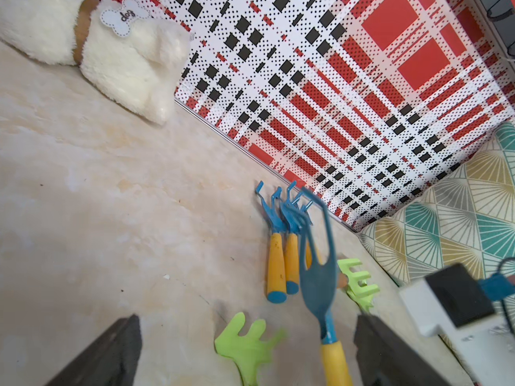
Work out how far the gripper fingertips are from the yellow handle seen at x=275, y=280.
about 26 cm
